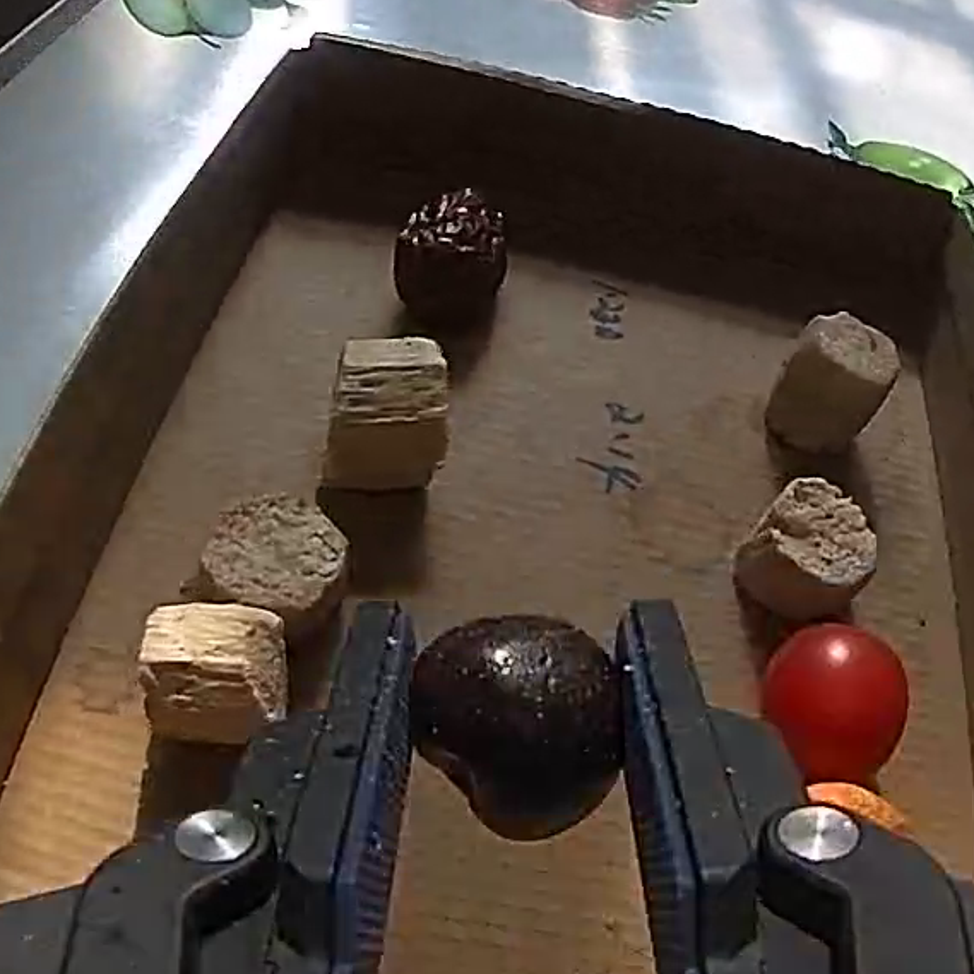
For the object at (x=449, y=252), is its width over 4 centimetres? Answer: nope
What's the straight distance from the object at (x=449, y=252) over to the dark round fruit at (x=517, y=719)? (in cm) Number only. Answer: 15.6
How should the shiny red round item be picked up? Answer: Grip it gently and evenly, since it looks smooth and could be squashed or slip.
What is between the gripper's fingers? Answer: A dark, shiny, rounded object
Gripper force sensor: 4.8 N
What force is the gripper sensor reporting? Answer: 4.8 N
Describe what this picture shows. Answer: A two-fingered gripper is over a shallow cardboard box holding several beige chunks, a red round item, a piece of something orange and some dark items.
